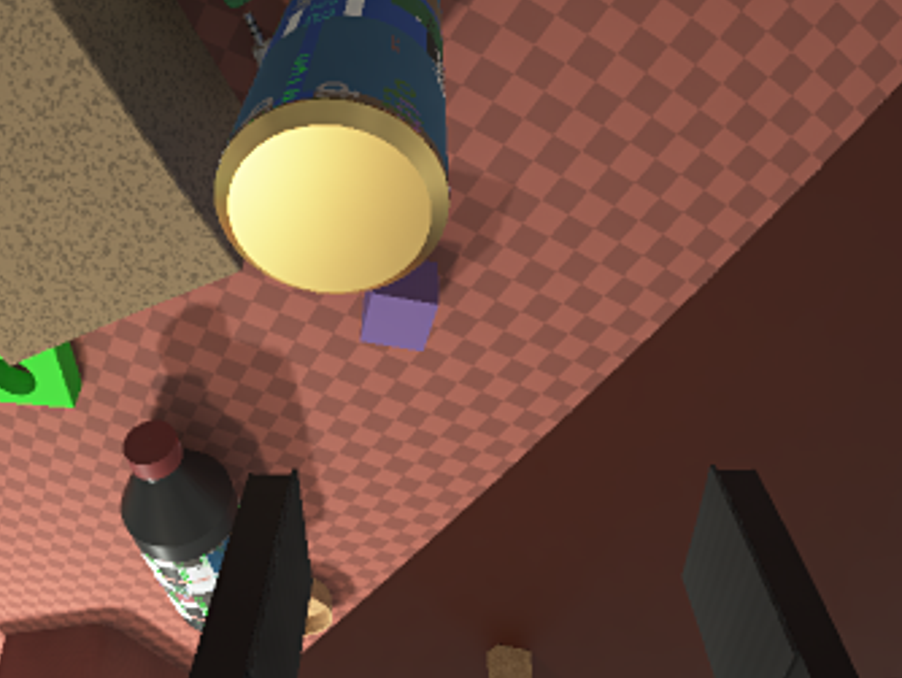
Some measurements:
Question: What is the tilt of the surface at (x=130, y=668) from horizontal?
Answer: about 90°

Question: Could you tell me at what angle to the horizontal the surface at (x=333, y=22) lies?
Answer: about 90°

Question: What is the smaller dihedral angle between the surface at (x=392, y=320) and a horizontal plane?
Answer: about 0°

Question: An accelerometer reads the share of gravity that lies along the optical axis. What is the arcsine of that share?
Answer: about 46°

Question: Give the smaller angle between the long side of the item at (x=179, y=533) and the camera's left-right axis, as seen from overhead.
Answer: about 90°

